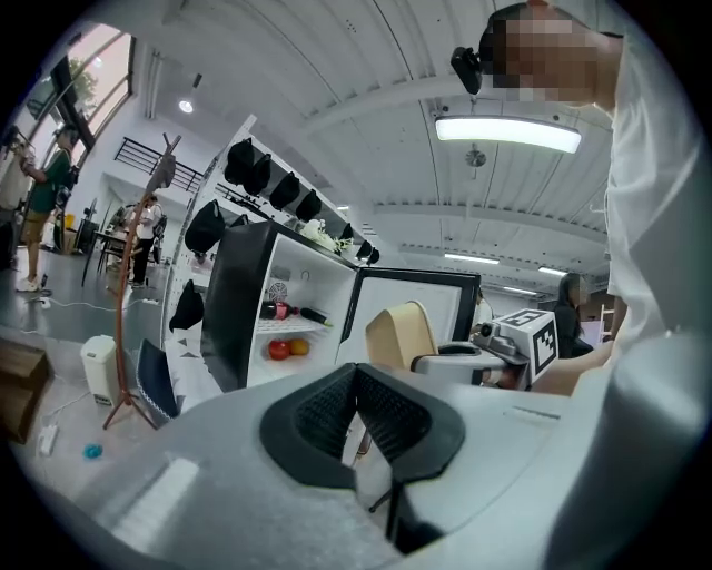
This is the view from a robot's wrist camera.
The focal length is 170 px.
Prompt: the camera and the container @ (401, 334) less than 10 cm apart?
Response: no

Prompt: The surface at (300, 159) is further than the surface at (432, 296) by how much?
Response: 155.9 cm

Prompt: How far away does the surface at (381, 151) sit from the point where this was shot?
Response: 183.5 cm

Prompt: Tell me which of the surface at (422, 130) and the surface at (481, 229) sits nearer to the lens.
Response: the surface at (422, 130)

Prompt: What's the depth of the surface at (205, 308) in this frame?
Response: 46.2 cm

